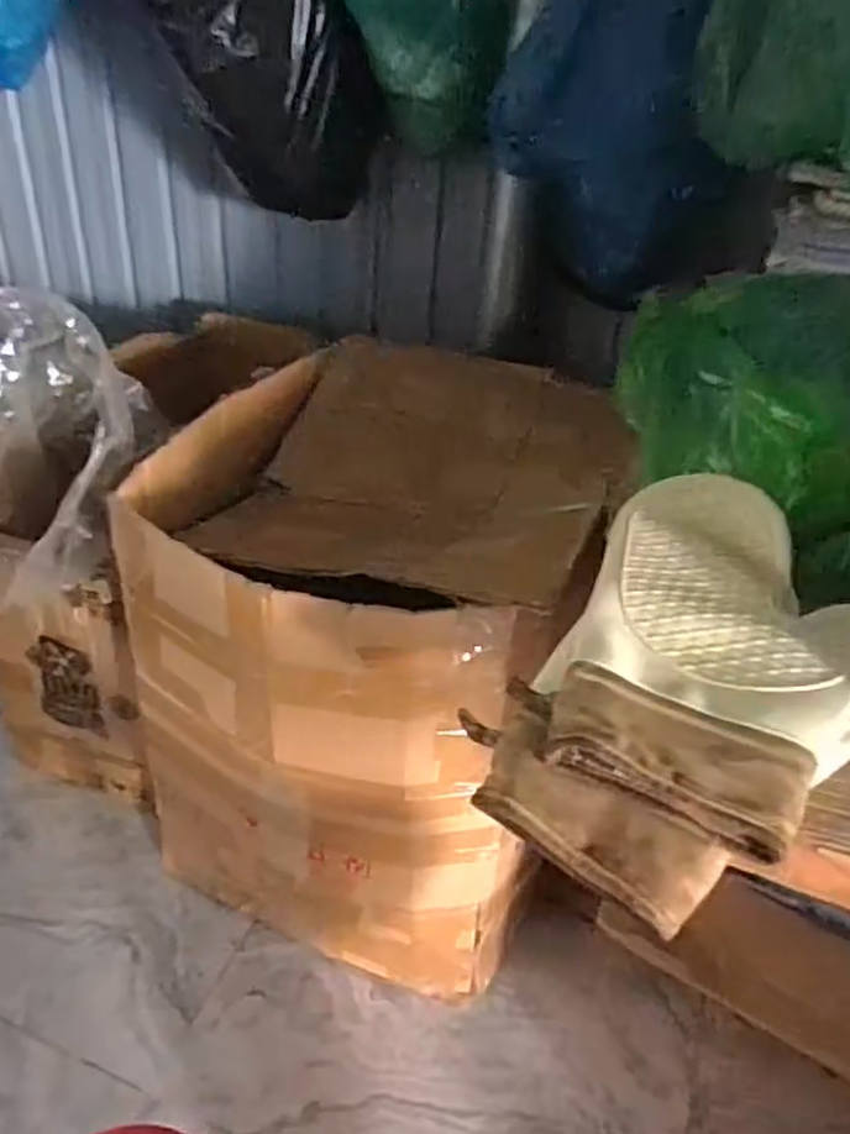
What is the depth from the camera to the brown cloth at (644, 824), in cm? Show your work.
Edge pixels: (510, 705), (780, 866)
Real size across the line of sight ≈ 16.7 cm
Size in pixels = √((780 − 510)² + (866 − 705)²) = 314 px
Focal length ≈ 840 px
Depth = focal length × real size ÷ size in pixels = 840 × 16.7 ÷ 314 = 44.7 cm
